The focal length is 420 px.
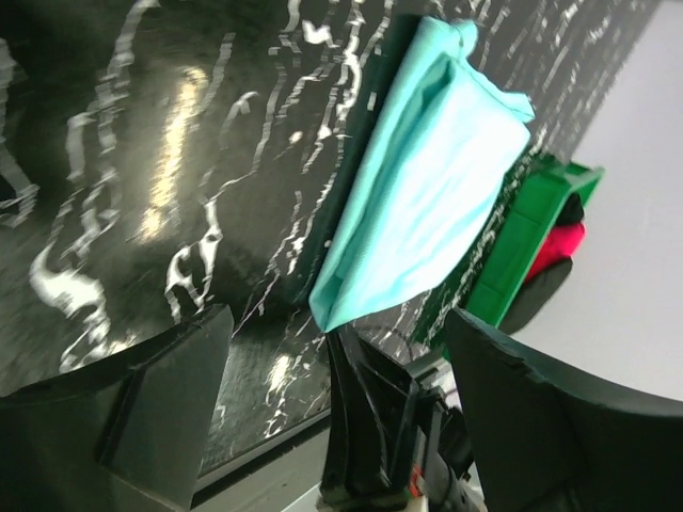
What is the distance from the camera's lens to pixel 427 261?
1.253 feet

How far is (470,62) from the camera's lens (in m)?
0.305

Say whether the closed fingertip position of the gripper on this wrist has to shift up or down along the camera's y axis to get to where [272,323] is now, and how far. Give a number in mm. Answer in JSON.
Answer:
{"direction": "down", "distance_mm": 24}

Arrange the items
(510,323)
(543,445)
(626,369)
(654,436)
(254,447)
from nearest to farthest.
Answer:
(654,436) < (543,445) < (254,447) < (510,323) < (626,369)

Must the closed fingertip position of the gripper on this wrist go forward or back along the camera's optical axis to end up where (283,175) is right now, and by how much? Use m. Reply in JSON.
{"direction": "forward", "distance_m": 0.069}

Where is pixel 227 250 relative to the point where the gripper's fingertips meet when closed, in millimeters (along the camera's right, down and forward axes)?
(-58, -24, 67)

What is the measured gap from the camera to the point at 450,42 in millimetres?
239

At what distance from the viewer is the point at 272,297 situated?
26.7cm

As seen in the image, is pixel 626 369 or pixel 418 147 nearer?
pixel 418 147

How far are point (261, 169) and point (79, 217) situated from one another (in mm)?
84

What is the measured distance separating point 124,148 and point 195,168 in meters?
0.032

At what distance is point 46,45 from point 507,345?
0.152 meters

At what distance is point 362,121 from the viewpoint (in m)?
0.245

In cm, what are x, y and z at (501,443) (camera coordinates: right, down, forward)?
(3.7, 4.3, 9.7)

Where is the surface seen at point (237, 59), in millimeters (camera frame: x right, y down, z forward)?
(-42, -81, 166)

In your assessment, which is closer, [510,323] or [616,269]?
[510,323]

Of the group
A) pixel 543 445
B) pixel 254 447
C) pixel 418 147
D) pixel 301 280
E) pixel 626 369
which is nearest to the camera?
pixel 543 445

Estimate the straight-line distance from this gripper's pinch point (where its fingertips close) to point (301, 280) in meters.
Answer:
0.136

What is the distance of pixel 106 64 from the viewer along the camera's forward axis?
0.133 metres

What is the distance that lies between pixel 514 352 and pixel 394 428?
0.200 metres

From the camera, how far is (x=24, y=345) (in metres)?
0.159

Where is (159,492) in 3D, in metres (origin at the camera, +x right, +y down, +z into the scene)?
(-0.041, 0.053, 0.093)

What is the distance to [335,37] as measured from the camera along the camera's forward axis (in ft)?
0.650

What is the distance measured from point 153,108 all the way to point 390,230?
0.569 ft

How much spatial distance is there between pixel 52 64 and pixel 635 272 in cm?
88.8

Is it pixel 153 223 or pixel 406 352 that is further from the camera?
pixel 406 352

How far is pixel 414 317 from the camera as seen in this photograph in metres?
0.517
